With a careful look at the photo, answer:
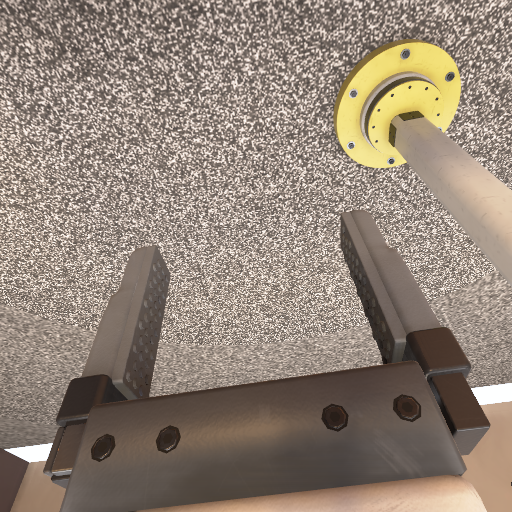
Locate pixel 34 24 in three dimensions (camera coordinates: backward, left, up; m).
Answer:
(-0.844, 0.556, 0.581)

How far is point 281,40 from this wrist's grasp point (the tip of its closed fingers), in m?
0.96

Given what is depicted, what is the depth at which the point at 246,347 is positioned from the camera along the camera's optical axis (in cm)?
187.2

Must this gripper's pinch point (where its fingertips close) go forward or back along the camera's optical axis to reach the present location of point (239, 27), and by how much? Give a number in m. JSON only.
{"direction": "forward", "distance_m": 0.742}

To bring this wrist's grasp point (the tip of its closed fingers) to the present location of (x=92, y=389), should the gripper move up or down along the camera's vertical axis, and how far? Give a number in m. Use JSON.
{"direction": "down", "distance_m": 0.037}

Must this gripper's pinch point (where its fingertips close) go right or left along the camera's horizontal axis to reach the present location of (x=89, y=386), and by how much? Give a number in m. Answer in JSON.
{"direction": "left", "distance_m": 0.039}

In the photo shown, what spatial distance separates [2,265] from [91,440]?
5.392ft

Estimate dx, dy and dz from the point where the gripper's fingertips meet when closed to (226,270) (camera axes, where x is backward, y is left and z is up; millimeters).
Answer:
(-1331, 126, -67)

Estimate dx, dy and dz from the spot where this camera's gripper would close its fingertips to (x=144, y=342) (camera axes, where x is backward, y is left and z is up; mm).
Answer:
(29, 32, -30)

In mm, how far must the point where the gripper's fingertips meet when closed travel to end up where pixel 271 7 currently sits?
951

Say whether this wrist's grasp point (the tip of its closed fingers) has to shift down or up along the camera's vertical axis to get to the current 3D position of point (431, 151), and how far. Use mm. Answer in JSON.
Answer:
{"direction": "up", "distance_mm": 235}

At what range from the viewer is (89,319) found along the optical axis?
1631 millimetres

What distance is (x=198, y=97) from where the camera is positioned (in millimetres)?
981

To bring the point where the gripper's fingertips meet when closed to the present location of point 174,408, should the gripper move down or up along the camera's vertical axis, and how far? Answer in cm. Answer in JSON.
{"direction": "down", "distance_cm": 3.5}

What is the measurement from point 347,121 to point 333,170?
0.627 feet

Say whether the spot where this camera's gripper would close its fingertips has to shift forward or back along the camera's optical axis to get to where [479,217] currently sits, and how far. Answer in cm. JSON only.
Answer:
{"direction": "forward", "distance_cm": 48.0}

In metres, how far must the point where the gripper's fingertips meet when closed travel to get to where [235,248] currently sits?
1.25

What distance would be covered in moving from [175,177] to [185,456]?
1.16 metres

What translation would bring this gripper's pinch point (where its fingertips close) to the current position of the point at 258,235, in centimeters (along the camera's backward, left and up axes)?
(-121.0, -1.2, 7.8)

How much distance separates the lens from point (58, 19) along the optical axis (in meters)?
0.84
